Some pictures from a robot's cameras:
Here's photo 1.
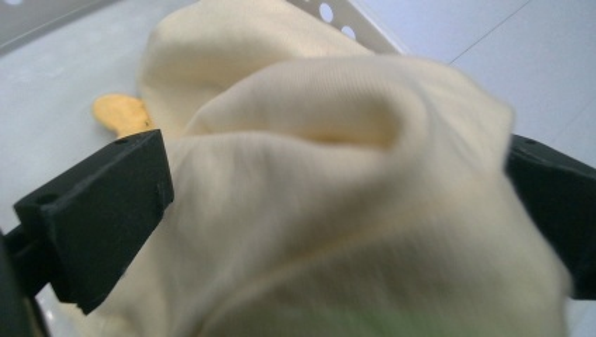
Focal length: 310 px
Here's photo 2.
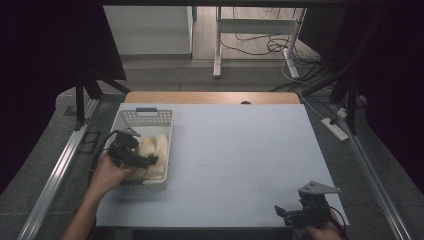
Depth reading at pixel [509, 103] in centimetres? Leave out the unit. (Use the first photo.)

22.3

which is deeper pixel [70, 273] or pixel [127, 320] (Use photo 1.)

pixel [127, 320]

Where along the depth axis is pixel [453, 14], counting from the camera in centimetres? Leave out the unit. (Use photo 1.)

24.0

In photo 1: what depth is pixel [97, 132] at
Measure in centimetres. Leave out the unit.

17.8

